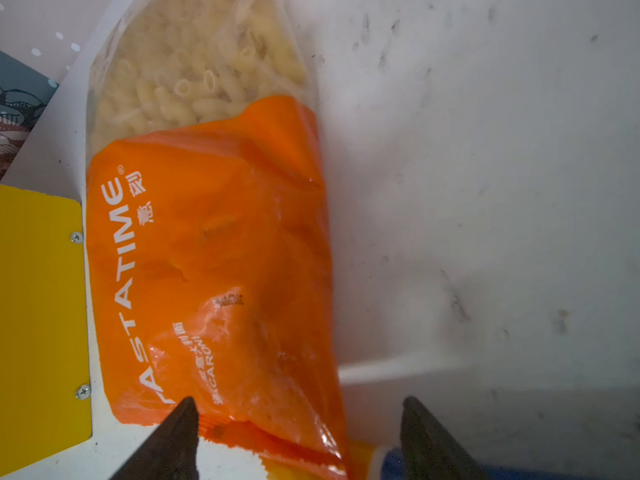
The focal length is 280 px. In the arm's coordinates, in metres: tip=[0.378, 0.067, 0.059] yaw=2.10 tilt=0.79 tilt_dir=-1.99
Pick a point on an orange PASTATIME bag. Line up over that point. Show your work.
Orange PASTATIME bag: pixel (212, 271)
Where the gripper would land: (316, 397)
Gap right in the picture ≈ -0.043 m
Gap up in the picture ≈ 0.046 m
Picture right, in the arm's axes = (cos(yaw), sin(yaw)) = (cos(2.10), sin(2.10)) = (-0.505, 0.863)
Picture up, in the arm's axes = (-sin(yaw), cos(yaw)) = (-0.863, -0.505)
Move = gap right × picture right + gap up × picture up = -0.043 × (-0.505, 0.863) + 0.046 × (-0.863, -0.505) = (-0.018, -0.060) m
Goal = tip + move = (0.378, 0.067) + (-0.018, -0.060) = (0.360, 0.007) m
Distance to move = √((-0.018)² + (-0.060)²) = 0.063 m
Lined up already (within 0.02 m)? 0.063 ≥ 0.02, so no
